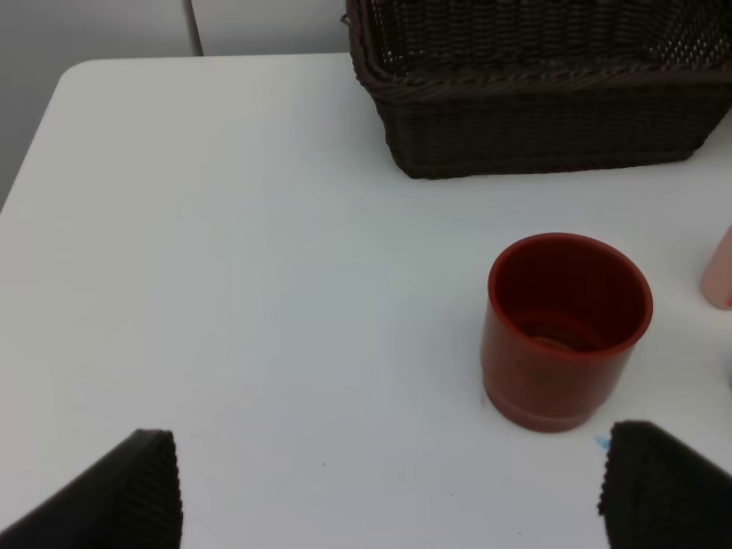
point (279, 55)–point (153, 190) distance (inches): 8.9
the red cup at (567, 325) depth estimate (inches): 17.4
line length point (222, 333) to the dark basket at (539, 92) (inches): 10.6
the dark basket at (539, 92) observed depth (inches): 18.8
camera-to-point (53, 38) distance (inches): 27.3
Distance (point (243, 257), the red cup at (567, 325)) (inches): 9.1
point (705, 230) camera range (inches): 21.0
